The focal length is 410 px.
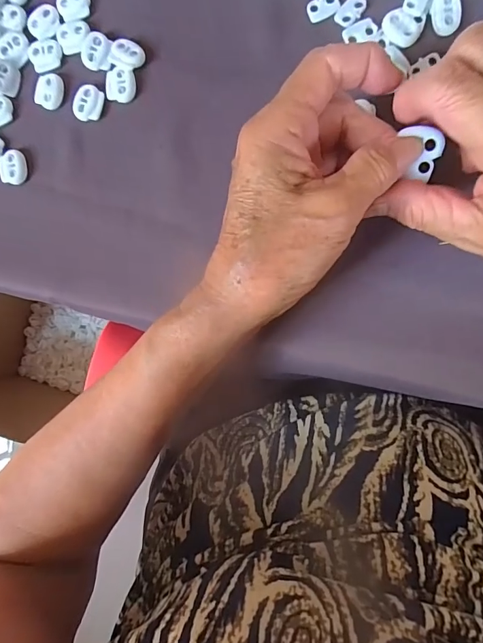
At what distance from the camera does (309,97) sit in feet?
0.587

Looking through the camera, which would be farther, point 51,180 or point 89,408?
point 51,180

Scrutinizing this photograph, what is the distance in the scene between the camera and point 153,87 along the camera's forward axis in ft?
0.858

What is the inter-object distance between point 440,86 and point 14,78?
0.267 m

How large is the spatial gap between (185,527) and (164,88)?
11.13 inches

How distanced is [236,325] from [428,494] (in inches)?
5.74

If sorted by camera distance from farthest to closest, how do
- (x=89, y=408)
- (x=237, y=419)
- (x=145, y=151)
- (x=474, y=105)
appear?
1. (x=237, y=419)
2. (x=145, y=151)
3. (x=89, y=408)
4. (x=474, y=105)

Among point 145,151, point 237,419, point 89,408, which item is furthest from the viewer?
point 237,419

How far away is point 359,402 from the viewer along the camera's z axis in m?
0.275

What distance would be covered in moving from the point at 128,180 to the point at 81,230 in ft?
0.153

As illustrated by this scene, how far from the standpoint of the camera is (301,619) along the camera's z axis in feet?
0.531

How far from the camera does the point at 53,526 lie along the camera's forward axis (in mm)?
224

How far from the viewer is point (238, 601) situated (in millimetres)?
172

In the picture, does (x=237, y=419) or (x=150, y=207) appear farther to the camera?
(x=237, y=419)

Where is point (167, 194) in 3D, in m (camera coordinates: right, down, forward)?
(-0.047, -0.081, 0.263)

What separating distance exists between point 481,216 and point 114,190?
0.697 feet

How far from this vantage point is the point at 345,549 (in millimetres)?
204

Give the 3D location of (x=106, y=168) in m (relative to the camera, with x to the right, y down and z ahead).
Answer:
(-0.089, -0.101, 0.271)

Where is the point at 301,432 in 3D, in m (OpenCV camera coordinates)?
(0.039, 0.072, 0.268)

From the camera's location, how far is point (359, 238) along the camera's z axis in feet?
0.783

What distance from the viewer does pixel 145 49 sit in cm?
26.1

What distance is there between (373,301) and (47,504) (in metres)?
0.216

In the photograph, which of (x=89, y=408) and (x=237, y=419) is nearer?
(x=89, y=408)
